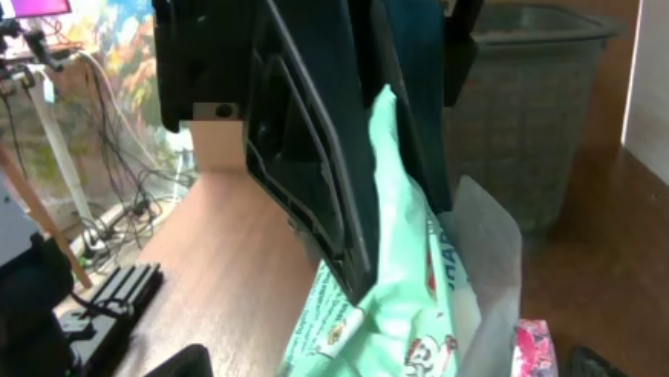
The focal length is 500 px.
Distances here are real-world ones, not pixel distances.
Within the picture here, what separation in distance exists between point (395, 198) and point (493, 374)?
0.040 metres

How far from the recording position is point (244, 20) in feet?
0.451

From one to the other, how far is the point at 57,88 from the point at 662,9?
7.087 ft

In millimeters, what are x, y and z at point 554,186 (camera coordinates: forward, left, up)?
(568, -262, 3)

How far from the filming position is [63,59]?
2169mm

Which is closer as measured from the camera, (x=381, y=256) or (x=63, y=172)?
(x=381, y=256)

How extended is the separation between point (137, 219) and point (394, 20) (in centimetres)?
254.8

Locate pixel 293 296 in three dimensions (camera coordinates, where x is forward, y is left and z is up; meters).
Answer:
(0.597, 0.047, -0.128)

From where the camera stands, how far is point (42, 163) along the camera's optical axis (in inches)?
87.98

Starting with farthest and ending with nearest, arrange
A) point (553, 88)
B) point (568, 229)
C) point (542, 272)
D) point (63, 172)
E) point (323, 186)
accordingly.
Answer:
point (63, 172) → point (568, 229) → point (542, 272) → point (553, 88) → point (323, 186)

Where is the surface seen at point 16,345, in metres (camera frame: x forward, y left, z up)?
(0.429, 0.260, -0.129)

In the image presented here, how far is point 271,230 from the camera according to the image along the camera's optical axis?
744 millimetres

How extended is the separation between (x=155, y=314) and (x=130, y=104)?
6.715 ft

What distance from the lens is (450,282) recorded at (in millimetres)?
92

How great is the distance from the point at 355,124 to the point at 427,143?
0.059ft

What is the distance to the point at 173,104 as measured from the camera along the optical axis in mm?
161

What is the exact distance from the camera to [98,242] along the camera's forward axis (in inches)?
91.68

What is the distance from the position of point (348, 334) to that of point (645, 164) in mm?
901

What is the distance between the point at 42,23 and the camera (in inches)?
89.07

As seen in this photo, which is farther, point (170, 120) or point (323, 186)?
point (170, 120)

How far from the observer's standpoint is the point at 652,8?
772 mm

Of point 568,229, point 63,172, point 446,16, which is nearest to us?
point 446,16

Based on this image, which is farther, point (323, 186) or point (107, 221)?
point (107, 221)
